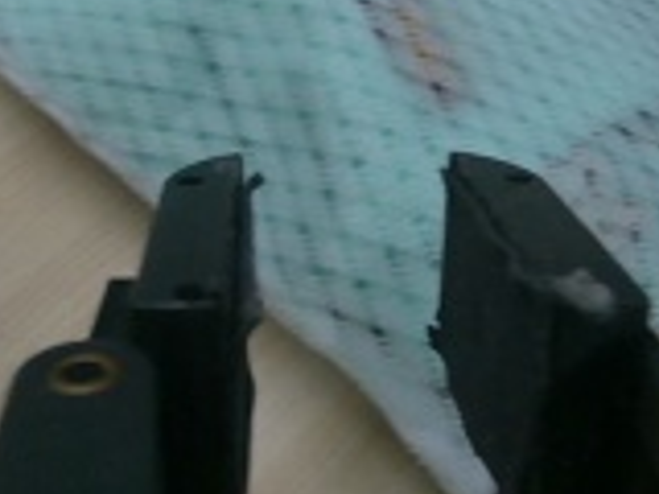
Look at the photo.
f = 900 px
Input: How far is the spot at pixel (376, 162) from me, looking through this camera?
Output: ~16.1 cm.
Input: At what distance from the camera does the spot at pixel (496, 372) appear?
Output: ~8.6 cm.
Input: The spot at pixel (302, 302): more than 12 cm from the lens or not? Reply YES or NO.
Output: YES.
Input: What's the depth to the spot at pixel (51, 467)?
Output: ~6.2 cm.
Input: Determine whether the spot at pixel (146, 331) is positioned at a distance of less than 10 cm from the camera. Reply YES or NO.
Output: YES.
